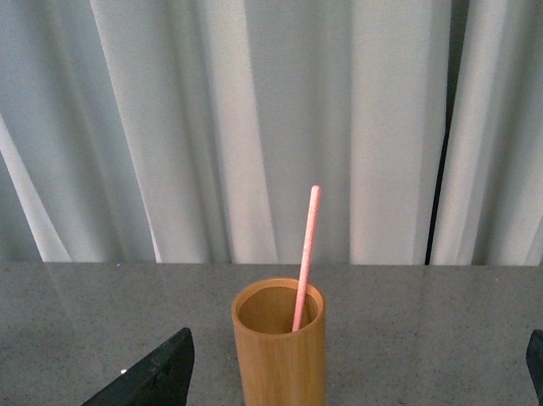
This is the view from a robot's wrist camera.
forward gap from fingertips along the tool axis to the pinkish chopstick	26 centimetres
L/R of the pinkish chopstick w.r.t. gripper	left
